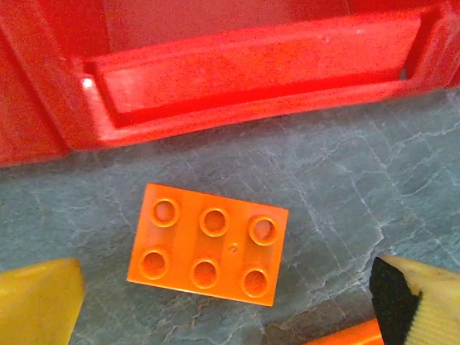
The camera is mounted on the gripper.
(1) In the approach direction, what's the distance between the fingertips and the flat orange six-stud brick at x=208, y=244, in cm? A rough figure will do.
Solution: around 1 cm
